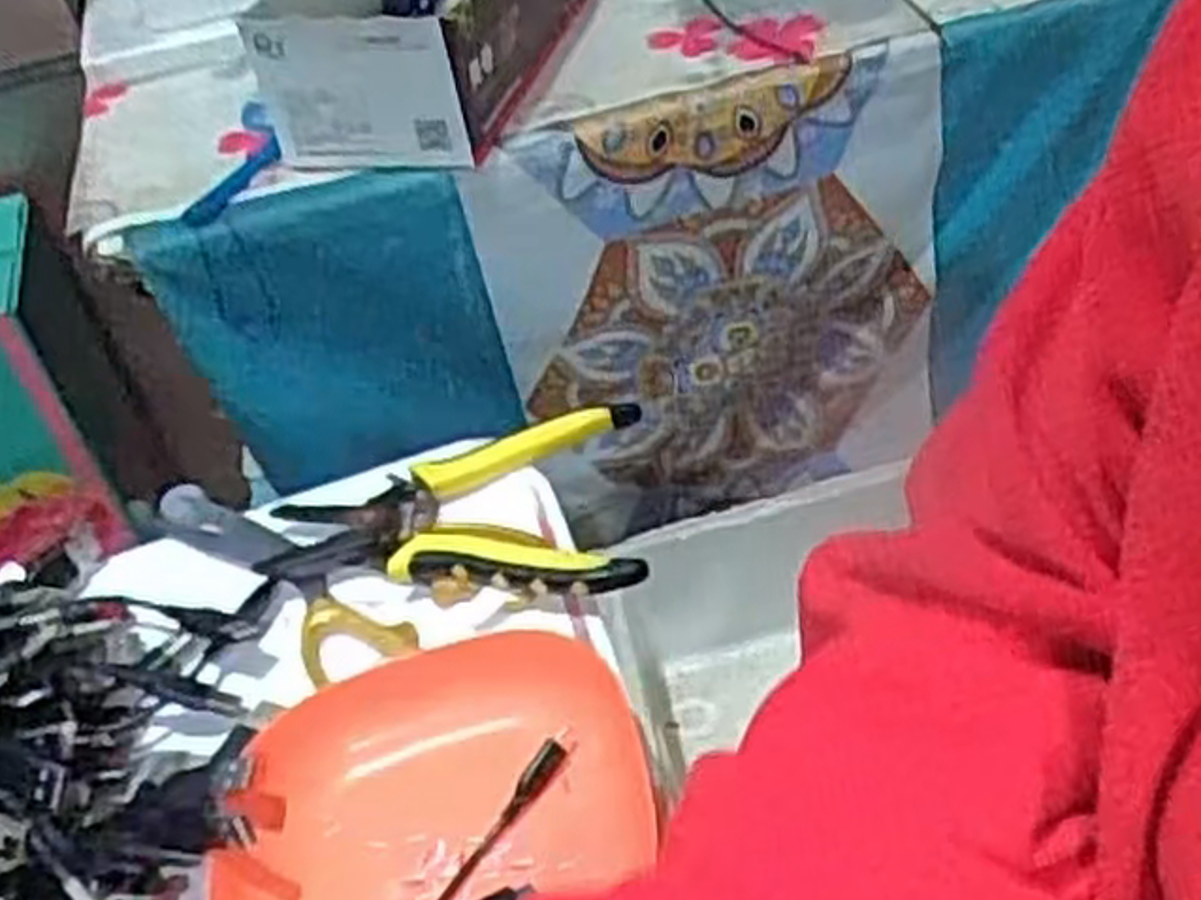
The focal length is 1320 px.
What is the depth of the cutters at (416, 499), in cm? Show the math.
Edges: (269, 576), (643, 559)
True span ≈ 16.1 cm
Span in the image = √((643 − 269)² + (576 − 559)²) = 374 px
Depth = focal length × true span ÷ span in the image = 1320 × 16.1 ÷ 374 = 56.8 cm
